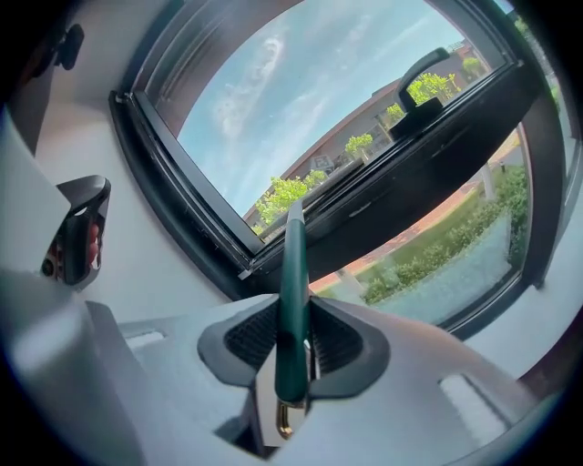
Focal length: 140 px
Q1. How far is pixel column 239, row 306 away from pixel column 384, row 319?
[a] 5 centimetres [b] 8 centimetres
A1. [b]

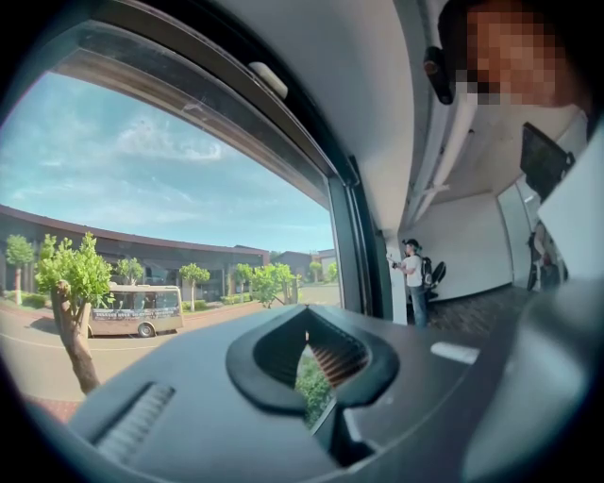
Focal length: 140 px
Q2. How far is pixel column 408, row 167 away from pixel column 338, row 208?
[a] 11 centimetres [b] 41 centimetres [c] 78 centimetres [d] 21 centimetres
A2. [b]

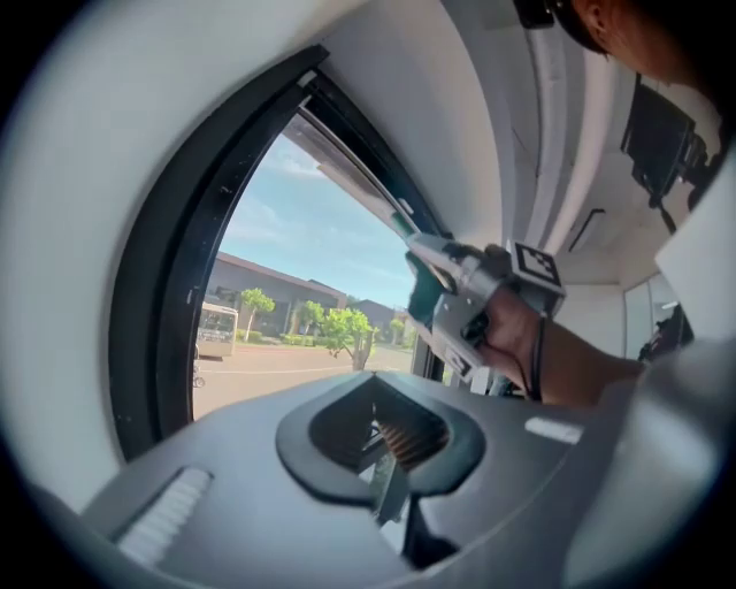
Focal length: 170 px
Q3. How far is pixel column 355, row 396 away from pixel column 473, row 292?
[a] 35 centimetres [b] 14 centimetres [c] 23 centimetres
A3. [b]

